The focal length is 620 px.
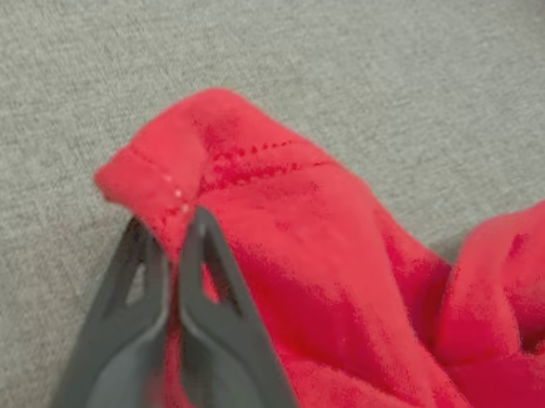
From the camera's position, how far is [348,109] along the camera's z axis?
19.5 centimetres

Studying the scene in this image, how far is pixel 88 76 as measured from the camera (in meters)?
0.158

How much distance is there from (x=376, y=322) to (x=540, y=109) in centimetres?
15.6

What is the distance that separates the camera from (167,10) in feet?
0.610

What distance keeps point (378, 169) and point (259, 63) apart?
47 millimetres

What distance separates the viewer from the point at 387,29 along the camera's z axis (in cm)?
22.8

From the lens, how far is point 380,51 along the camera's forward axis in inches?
8.59

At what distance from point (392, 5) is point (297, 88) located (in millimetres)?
71

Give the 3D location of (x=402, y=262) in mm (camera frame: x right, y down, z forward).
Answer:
(29, 13, 151)

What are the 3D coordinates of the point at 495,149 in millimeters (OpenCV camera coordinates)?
(70, -18, 216)

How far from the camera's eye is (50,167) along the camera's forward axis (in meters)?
0.139

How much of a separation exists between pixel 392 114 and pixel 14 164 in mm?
119

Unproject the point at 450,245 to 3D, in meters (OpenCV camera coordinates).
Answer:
(0.048, 0.012, 0.184)

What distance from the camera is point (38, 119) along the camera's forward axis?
14.4 cm

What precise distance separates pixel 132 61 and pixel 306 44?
6.2 cm

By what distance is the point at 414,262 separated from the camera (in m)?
0.154

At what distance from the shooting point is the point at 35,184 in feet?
0.441

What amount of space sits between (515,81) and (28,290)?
0.633 ft
